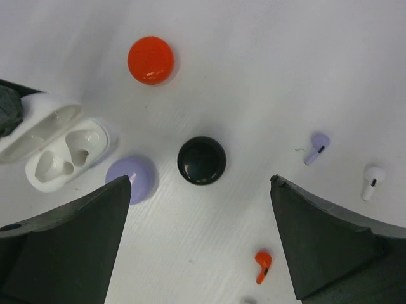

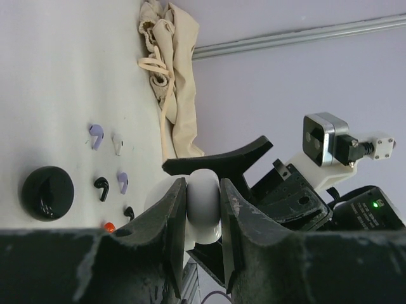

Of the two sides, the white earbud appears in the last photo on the left.
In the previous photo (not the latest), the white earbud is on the right.
